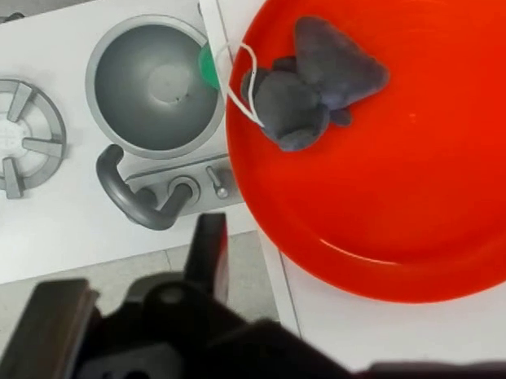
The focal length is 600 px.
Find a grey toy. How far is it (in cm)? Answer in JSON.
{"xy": [315, 81], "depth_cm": 26.9}
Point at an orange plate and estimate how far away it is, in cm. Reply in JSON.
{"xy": [410, 208], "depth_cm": 30.7}
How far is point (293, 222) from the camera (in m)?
0.306
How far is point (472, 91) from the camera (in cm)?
29.5
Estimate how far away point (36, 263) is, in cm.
73.0
